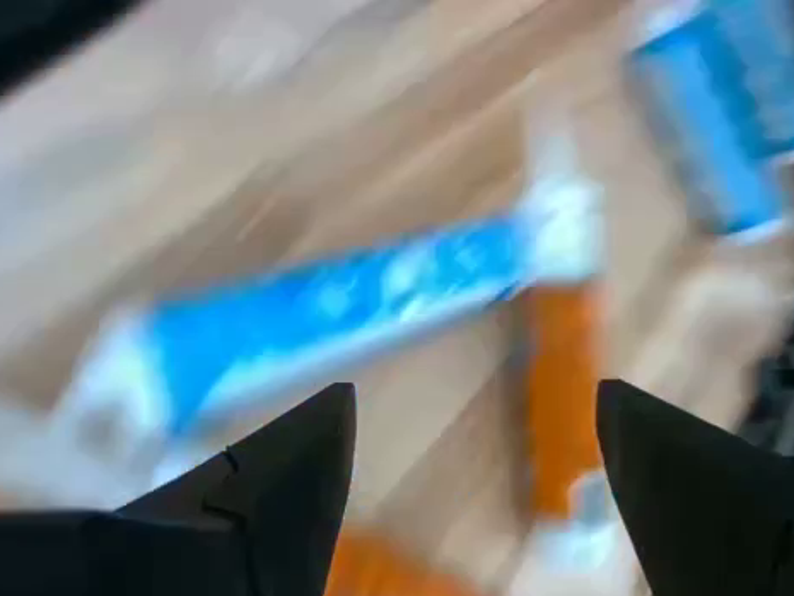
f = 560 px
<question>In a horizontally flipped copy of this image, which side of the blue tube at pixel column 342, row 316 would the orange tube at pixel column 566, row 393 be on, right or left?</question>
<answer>Left</answer>
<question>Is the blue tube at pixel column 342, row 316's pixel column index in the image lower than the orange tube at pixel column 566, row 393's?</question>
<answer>Yes</answer>
